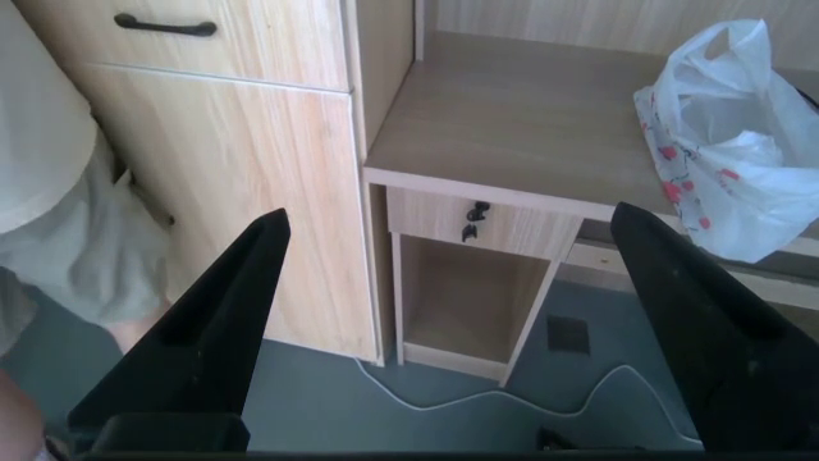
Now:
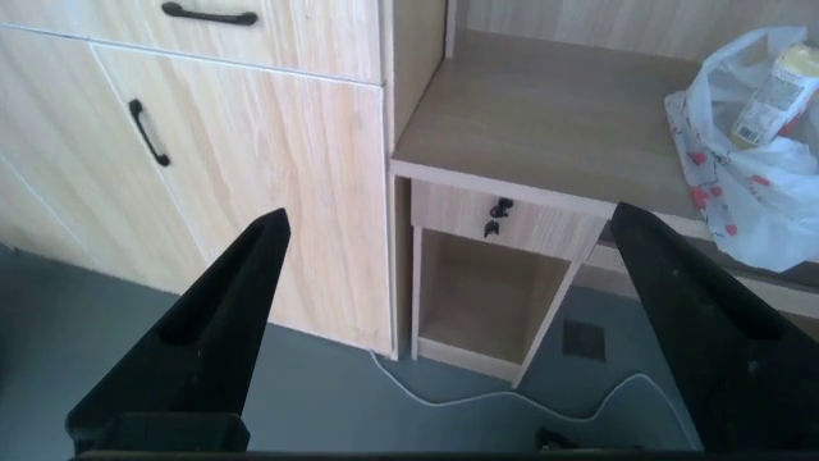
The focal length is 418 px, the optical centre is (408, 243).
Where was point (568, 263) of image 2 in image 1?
[548, 262]
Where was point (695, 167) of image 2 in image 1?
[667, 162]
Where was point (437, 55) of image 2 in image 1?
[407, 58]
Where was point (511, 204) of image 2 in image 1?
[487, 207]
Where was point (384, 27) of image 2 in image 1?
[349, 34]
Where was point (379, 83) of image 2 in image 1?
[347, 91]
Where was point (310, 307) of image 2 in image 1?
[292, 320]
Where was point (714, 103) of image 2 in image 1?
[681, 97]
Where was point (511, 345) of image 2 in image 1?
[496, 344]
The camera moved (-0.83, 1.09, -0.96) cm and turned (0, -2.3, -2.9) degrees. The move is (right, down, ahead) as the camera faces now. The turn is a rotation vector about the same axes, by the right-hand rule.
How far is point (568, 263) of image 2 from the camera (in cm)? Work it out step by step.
Match in image 1: (548, 262)
Lens distortion: small
Without the rotation = (548, 262) rotated by (0, 2.3, 2.9) degrees = (566, 270)
Disparity in y = 270 - 263 = 7 px, too small to triangulate
Depth by eye ≈ 69.9 cm
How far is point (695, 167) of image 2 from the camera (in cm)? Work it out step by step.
Match in image 1: (667, 162)
Lens distortion: small
Without the rotation = (667, 162) rotated by (0, 2.3, 2.9) degrees = (695, 174)
Disparity in y = 174 - 167 = 7 px, too small to triangulate
Depth by eye ≈ 56.4 cm
